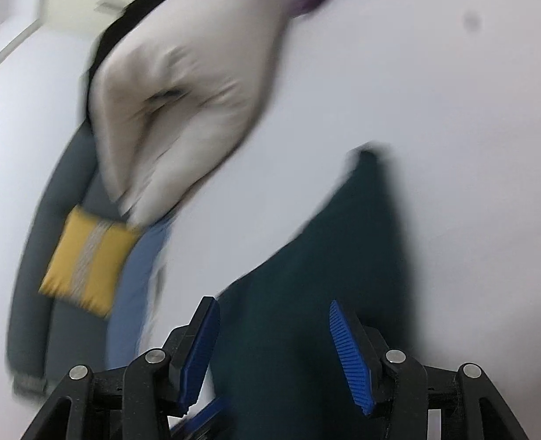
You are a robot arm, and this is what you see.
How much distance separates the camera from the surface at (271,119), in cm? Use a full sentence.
The estimated depth of the surface at (271,119) from the camera is 45.9 cm.
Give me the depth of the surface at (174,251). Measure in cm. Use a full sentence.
From the lens, the surface at (174,251) is about 75.4 cm away.
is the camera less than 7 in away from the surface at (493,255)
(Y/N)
Y.
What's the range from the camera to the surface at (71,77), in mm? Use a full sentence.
From the lens, the surface at (71,77) is about 1591 mm away.
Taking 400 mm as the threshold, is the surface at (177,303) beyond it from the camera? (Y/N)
Y.
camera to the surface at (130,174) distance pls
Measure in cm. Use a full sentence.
From the viewpoint of this photo, the surface at (130,174) is 79.9 cm away.
